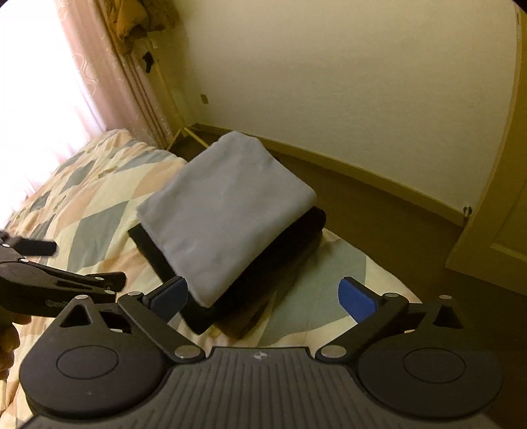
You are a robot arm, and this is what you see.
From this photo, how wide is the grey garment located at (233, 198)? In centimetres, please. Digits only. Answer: 18.9
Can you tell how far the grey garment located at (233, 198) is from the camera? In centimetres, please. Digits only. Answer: 29.7
